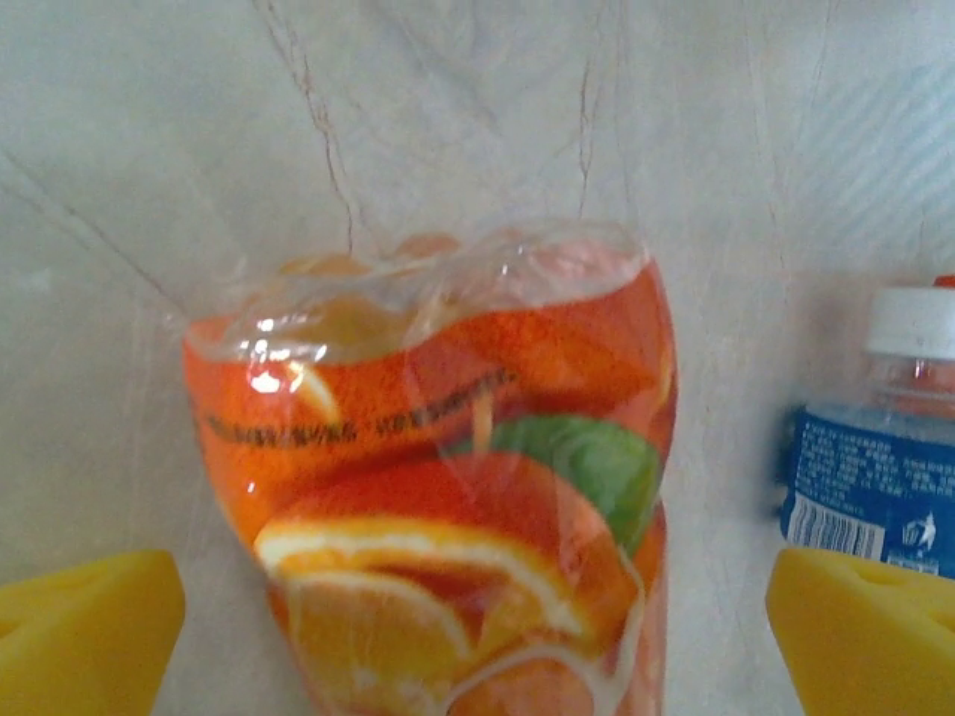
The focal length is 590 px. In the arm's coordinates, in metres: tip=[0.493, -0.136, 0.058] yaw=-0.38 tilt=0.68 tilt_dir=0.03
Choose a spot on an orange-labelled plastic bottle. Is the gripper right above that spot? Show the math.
Orange-labelled plastic bottle: at (448, 492)
Spot straight below the gripper: (474, 581)
Gap right in the picture ≈ -0.020 m
Gap up in the picture ≈ 0.029 m
Picture right, in the arm's axes = (cos(yaw), sin(yaw)) = (cos(-0.38), sin(-0.38)) = (0.929, -0.371)
Picture up, in the arm's axes = (-sin(yaw), cos(yaw)) = (0.371, 0.929)
Move = gap right × picture right + gap up × picture up = -0.020 × (0.929, -0.371) + 0.029 × (0.371, 0.929) = (-0.008, 0.034) m
Target = tip + move = (0.493, -0.136) + (-0.008, 0.034) = (0.485, -0.102) m
Distance to move = √((-0.008)² + 0.034²) = 0.035 m
Lined up (within 0.02 m)? 0.035 ≥ 0.02, so no
